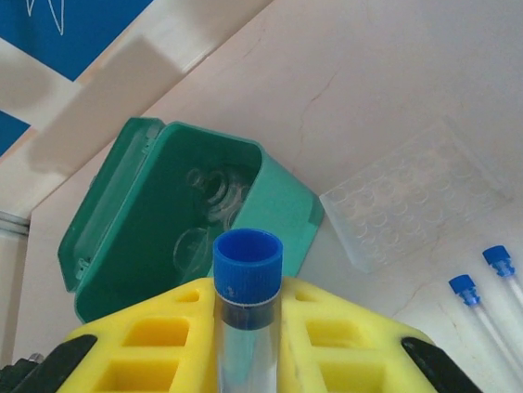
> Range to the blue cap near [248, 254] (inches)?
3.3
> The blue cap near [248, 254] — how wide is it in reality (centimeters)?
1.5
